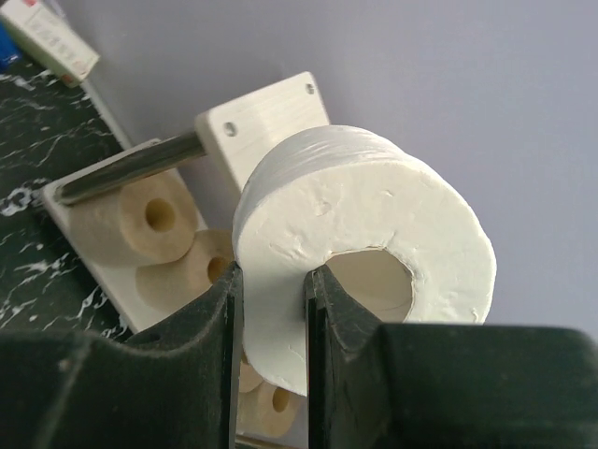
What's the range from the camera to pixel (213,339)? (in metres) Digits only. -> 0.077
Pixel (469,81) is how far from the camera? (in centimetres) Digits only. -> 40.7
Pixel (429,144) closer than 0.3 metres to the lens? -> no
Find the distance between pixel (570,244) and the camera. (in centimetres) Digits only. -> 46.9
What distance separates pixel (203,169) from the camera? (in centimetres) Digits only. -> 60.0
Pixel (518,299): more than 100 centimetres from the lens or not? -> no
